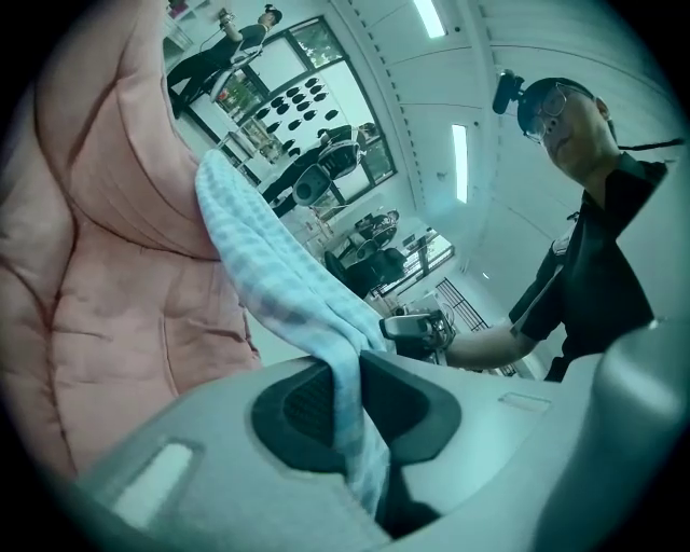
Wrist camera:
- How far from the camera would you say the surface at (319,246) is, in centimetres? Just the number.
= 318.4
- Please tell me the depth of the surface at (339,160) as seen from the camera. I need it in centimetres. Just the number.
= 147.4
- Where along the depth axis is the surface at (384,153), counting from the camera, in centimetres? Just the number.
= 309.9
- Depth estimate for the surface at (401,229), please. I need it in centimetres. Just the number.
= 455.6
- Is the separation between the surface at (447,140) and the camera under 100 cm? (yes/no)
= no
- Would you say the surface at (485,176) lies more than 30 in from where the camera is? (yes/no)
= yes
